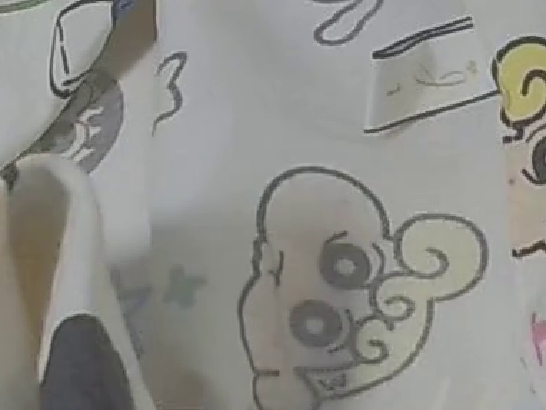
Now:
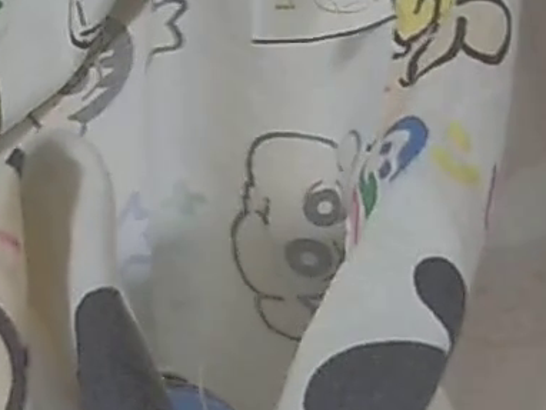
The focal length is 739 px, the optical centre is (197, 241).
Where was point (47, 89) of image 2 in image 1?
[19, 144]
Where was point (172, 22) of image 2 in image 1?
[172, 81]
